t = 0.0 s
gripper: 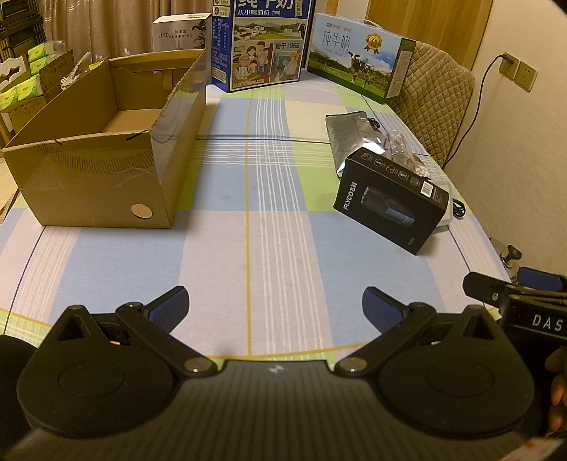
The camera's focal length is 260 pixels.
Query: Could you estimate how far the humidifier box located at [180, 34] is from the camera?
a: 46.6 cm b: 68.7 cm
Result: a
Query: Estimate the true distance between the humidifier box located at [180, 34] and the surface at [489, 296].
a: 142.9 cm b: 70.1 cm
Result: b
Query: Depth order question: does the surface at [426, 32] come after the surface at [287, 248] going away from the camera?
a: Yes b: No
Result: a
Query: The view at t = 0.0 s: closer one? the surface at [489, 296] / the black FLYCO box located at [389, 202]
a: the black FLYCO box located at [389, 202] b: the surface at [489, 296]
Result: b
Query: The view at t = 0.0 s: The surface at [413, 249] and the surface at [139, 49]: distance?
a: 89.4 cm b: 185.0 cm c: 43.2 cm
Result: b
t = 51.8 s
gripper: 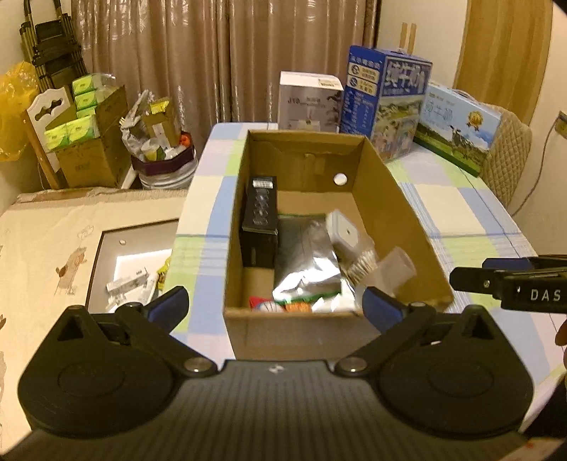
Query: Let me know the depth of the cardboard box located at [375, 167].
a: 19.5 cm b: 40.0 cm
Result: b
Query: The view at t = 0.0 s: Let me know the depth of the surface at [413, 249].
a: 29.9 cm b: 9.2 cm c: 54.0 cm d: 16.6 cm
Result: a
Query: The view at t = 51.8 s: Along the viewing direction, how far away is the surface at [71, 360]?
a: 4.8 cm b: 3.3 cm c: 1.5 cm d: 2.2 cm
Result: a
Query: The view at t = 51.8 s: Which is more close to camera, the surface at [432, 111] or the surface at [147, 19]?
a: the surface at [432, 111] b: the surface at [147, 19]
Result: a
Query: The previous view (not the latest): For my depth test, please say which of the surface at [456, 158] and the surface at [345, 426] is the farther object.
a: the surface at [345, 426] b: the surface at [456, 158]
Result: b
